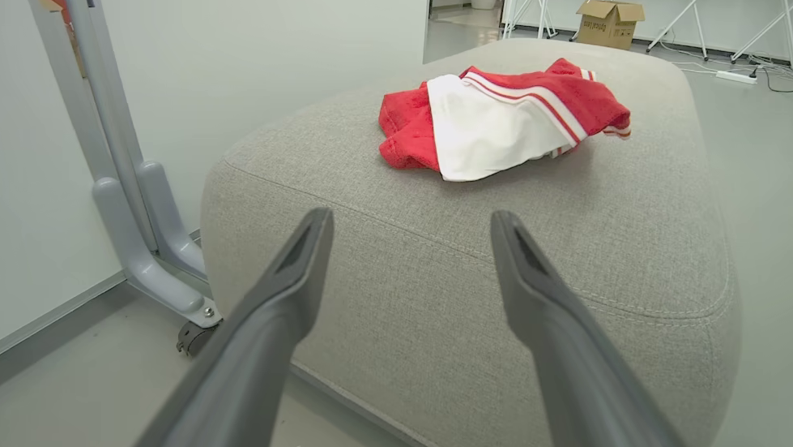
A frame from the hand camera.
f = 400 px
Which way across the photo must the cloth located at (483,121) be dragged so that it reaches the cardboard box located at (606,25)? Answer right or left.

right

To end up at the cardboard box located at (606,25), does the cloth located at (483,121) have to move farther from the camera or closer to it?

farther

Which way, up or down in the image, would the cardboard box located at (606,25) have to slide to end up at the cloth located at (483,121)?

down

